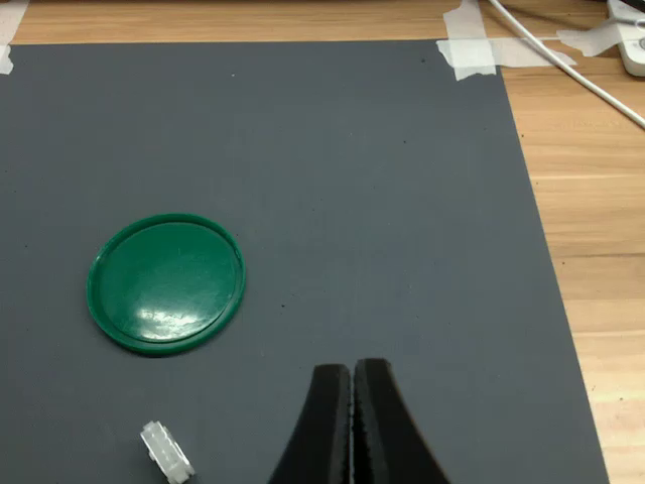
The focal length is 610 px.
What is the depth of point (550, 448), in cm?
29.5
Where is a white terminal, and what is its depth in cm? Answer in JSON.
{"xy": [166, 451], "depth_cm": 27.9}
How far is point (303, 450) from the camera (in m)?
0.130
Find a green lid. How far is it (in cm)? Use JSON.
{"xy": [166, 282], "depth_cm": 34.3}
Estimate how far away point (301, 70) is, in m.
0.440
